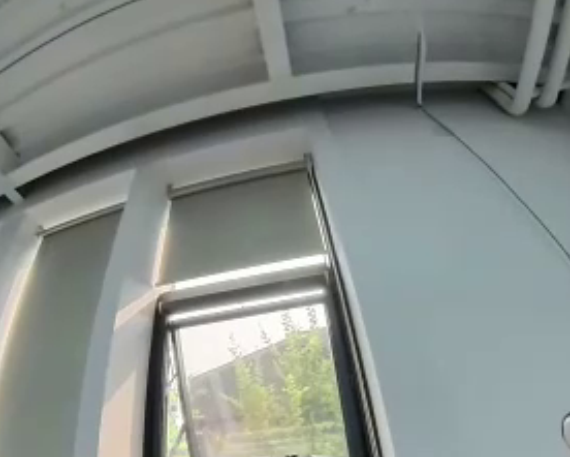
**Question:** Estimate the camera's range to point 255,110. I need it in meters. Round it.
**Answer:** 1.68 metres.

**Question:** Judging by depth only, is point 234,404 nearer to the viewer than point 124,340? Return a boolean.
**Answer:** False

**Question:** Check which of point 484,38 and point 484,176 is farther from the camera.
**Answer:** Point 484,38.

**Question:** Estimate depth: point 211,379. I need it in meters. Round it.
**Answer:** 1.18 metres.

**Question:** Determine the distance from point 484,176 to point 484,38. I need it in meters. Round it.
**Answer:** 0.89 metres.

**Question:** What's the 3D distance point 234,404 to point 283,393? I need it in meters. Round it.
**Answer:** 0.21 metres.

